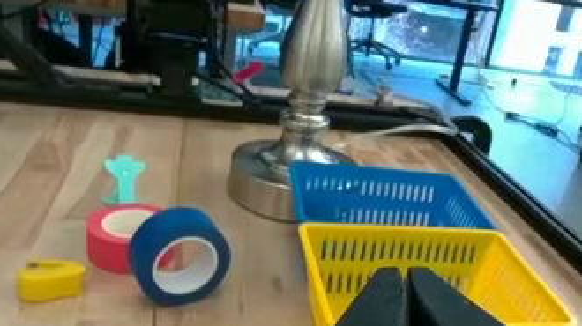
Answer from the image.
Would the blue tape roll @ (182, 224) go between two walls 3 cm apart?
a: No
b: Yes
a

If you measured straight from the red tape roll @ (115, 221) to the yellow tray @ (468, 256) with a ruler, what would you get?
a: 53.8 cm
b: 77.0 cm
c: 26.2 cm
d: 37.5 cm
c

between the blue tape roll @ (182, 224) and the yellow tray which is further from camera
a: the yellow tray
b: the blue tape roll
a

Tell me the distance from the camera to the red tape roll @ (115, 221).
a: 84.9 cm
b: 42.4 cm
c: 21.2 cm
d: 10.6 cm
b

